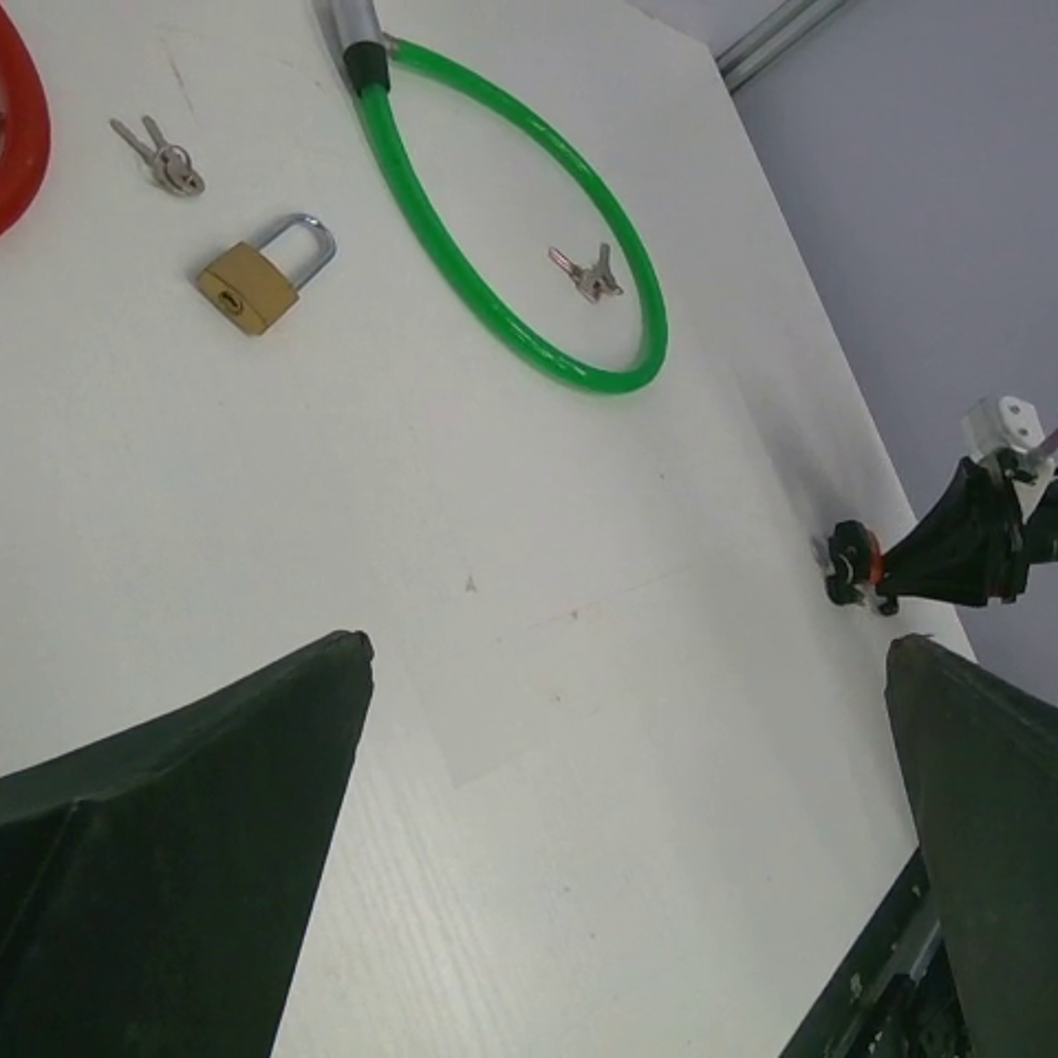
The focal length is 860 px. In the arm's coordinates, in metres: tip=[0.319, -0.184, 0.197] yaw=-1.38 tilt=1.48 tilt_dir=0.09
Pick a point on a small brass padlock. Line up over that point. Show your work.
Small brass padlock: pixel (245, 285)
Spot straight below the gripper: (178, 827)
Gap right in the image ≈ -0.035 m (measured parallel to the ground, though from here the point appears right of the landing spot)
Gap up in the image ≈ 0.196 m
Image right, in the arm's axes = (cos(yaw), sin(yaw)) = (cos(-1.38), sin(-1.38)) = (0.190, -0.982)
Image up, in the arm's axes = (-sin(yaw), cos(yaw)) = (0.982, 0.190)
Move = gap right × image right + gap up × image up = -0.035 × (0.190, -0.982) + 0.196 × (0.982, 0.190) = (0.186, 0.072) m
Target = tip + move = (0.319, -0.184) + (0.186, 0.072) = (0.505, -0.112) m
Length of the move = √(0.186² + 0.072²) = 0.199 m
Lined up to begin with (within 0.02 m)? 0.199 ≥ 0.02, so no
